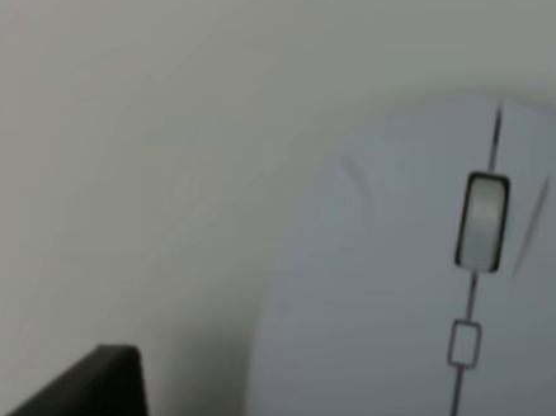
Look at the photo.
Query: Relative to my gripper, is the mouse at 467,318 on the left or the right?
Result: For alignment with the mouse at 467,318, the direction of travel is right.
